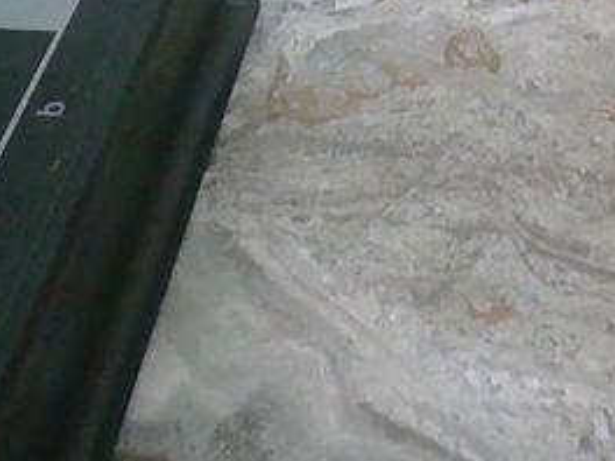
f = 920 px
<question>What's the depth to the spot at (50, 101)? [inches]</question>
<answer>6.6in</answer>
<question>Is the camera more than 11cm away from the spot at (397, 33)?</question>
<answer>yes</answer>
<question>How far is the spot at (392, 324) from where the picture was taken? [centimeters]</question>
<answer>17.7cm</answer>
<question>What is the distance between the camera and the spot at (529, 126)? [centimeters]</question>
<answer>20.4cm</answer>
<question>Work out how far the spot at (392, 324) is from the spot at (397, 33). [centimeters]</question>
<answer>8.5cm</answer>
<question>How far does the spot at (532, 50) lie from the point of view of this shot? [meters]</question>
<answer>0.219m</answer>
